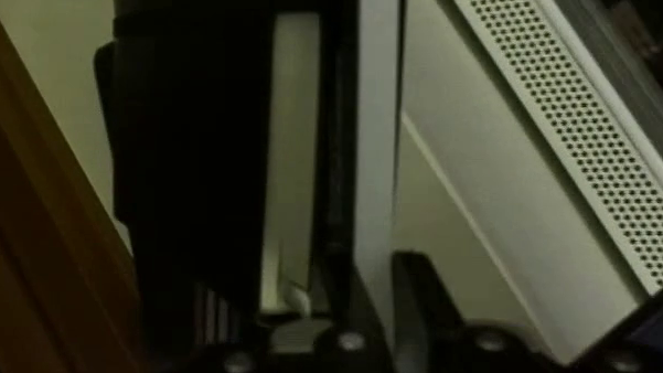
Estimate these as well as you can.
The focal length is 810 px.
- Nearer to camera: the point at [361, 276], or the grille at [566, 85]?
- The point at [361, 276]
